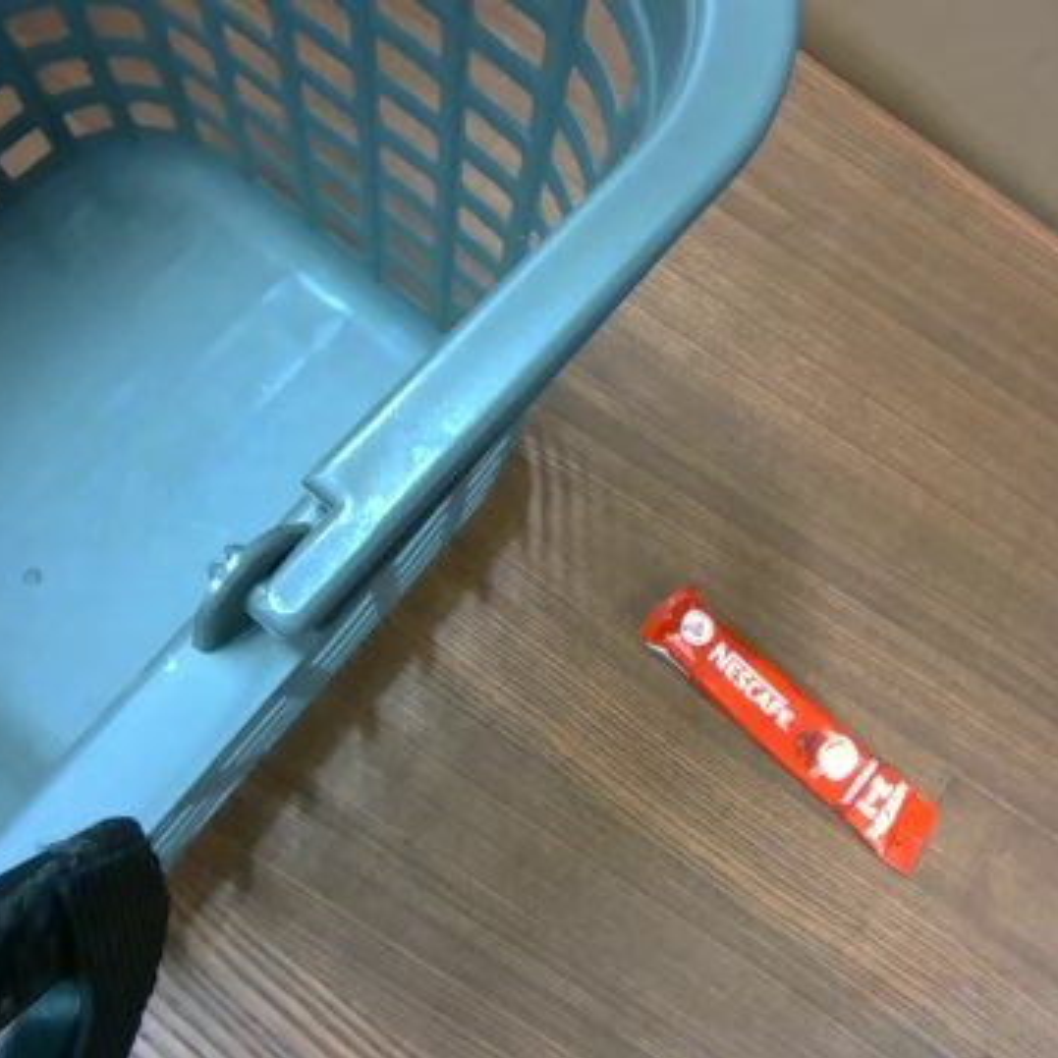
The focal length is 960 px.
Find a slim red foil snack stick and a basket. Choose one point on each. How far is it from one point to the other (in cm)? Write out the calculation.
Slim red foil snack stick: pixel (891, 814), depth ≈ 42.1 cm
Basket: pixel (163, 263), depth ≈ 41.7 cm
Gap across the image ≈ 40.1 cm
Depth gap = 42.1 - 41.7 = 0.4 cm
Total distance = √(gap across the image² + depth gap²) = √(40.1² + 0.4²) = 40.1 cm
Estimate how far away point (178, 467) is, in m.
0.399
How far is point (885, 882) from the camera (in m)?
0.419
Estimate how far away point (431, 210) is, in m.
0.339
